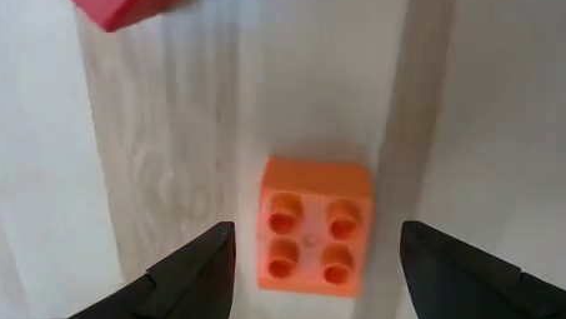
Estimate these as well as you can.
Could you estimate how far the spot at (464,139) is from the camera? Give it in inches. No need to be exact. Digits only.
Answer: 5
i need the depth for the spot at (76,167)
Give it in inches. No need to be exact. Digits only.
Answer: 5
Between the spot at (457,230) and the spot at (216,14), which is nearer the lens?
Answer: spot at (216,14)
Would you say the spot at (53,13) lies more than 3 in from where the camera is? (Y/N)
Answer: Y
How far off is the spot at (35,101) from whoever took this picture? Give it in inches. No need to be exact. Digits only.
Answer: 5
Depth estimate for the spot at (20,259), please. Give it in inches. No need to be exact. Digits only.
Answer: 6
